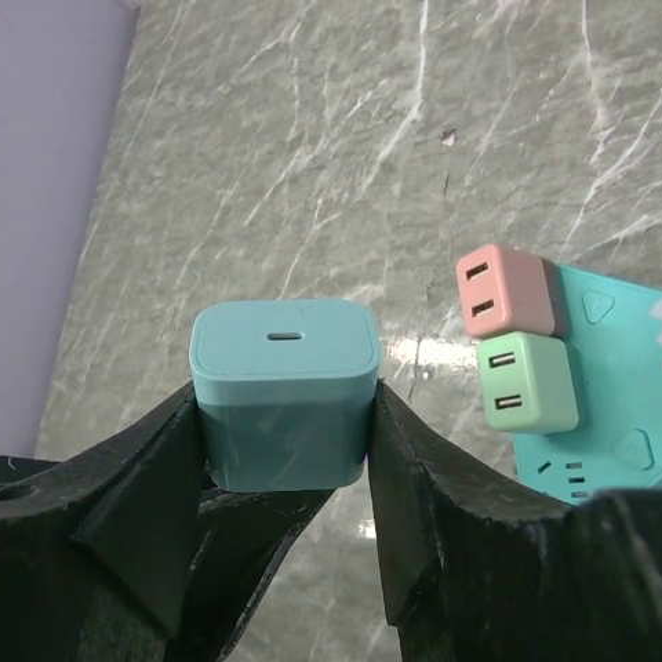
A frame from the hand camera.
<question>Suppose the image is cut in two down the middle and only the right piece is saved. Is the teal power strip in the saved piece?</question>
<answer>Yes.</answer>
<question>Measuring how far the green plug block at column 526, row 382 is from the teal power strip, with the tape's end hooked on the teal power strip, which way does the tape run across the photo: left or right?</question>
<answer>Left.</answer>
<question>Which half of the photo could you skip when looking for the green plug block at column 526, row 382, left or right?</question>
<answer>Left.</answer>
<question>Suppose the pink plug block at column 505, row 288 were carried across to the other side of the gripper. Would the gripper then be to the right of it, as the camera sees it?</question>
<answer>Yes.</answer>
